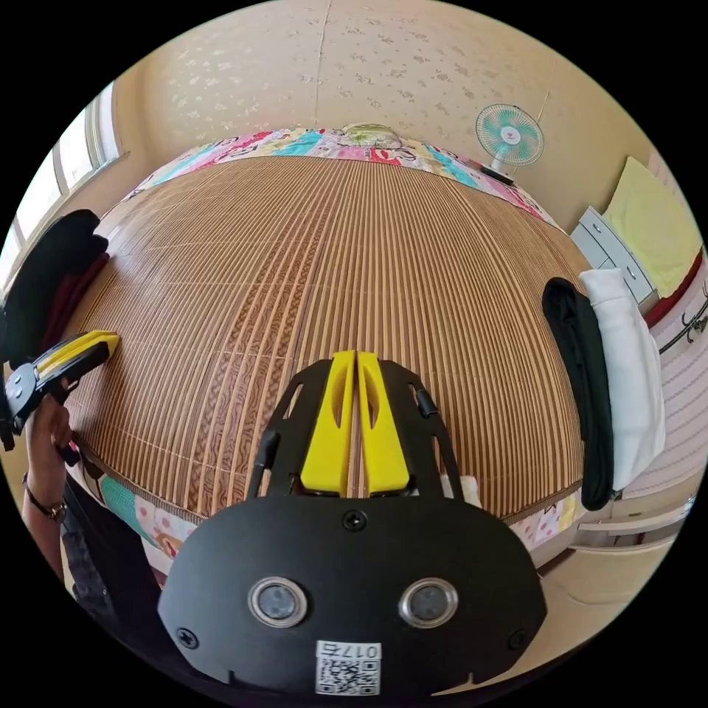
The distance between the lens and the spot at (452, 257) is 11 inches.
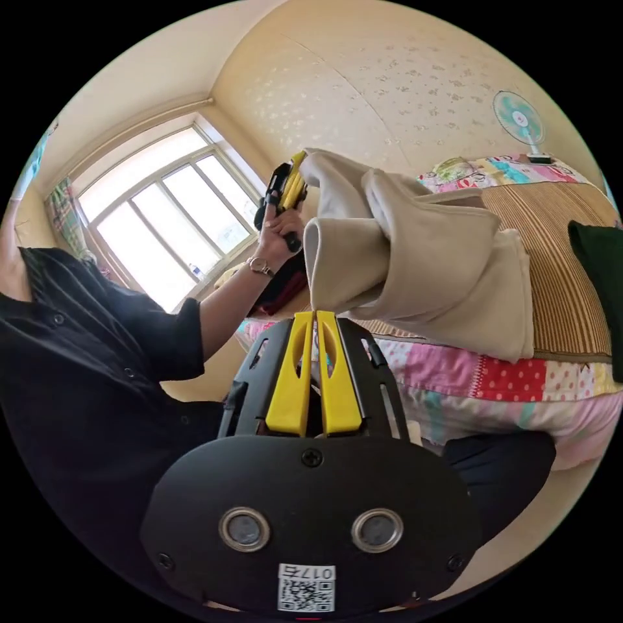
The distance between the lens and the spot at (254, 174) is 66 inches.
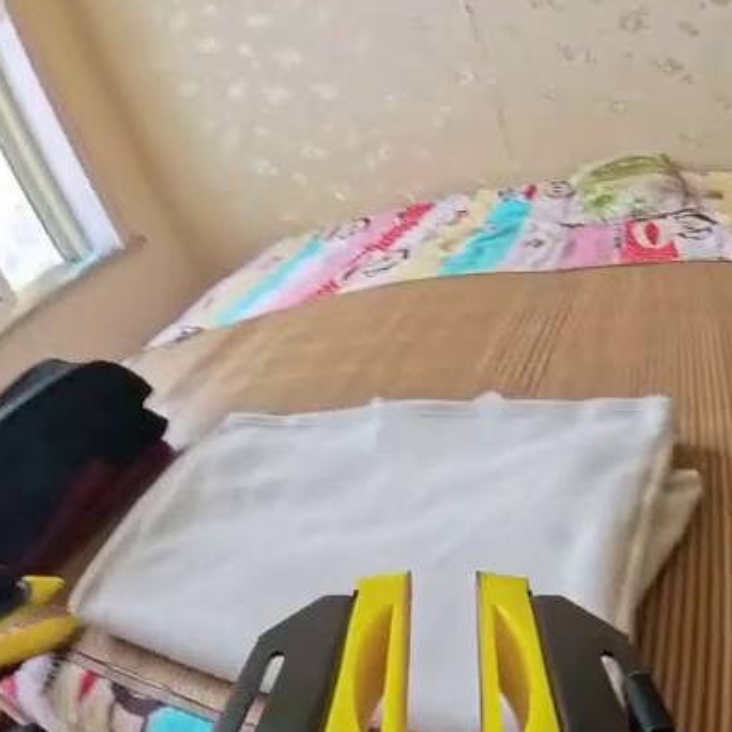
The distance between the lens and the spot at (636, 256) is 35 inches.
